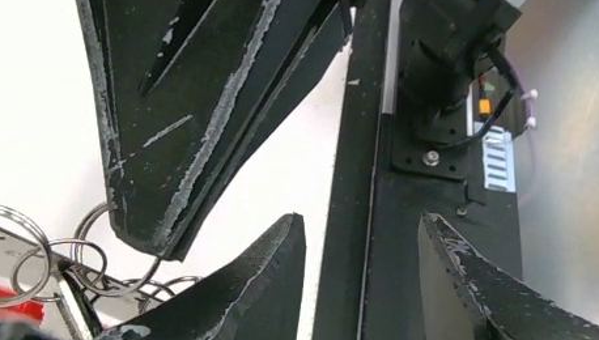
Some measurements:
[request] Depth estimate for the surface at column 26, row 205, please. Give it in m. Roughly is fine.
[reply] Approx. 0.44 m
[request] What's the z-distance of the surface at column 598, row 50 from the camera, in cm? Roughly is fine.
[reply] Approx. 59 cm
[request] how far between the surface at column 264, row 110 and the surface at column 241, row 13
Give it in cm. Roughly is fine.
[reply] Approx. 2 cm
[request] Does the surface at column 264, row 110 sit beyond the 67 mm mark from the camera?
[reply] Yes
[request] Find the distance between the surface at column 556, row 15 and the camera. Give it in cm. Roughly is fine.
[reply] Approx. 62 cm
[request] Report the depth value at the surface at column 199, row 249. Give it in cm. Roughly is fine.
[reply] Approx. 43 cm
